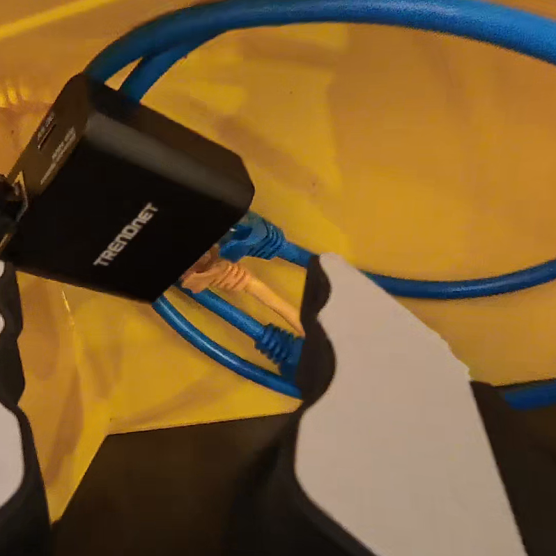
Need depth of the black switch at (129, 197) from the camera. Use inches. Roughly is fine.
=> It's about 5 inches away.
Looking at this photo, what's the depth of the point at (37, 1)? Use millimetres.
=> Looks like 96 millimetres.
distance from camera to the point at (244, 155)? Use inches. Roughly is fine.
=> That's 7 inches.
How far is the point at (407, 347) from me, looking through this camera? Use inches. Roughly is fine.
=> 4 inches from the camera.
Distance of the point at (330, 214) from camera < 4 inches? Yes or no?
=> no
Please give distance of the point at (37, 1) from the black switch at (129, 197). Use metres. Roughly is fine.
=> approx 0.04 metres
